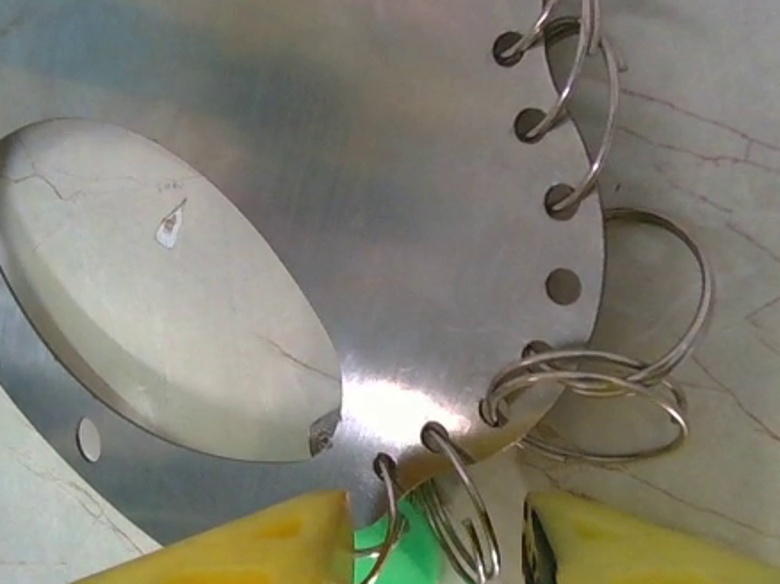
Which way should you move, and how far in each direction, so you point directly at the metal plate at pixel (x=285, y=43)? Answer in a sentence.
The sideways and vertical offset from the gripper's axis to the metal plate at pixel (x=285, y=43) is 2.3 cm to the left and 5.6 cm up.
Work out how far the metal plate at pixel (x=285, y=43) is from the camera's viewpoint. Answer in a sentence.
In this image, the depth of the metal plate at pixel (x=285, y=43) is roughly 10.4 cm.
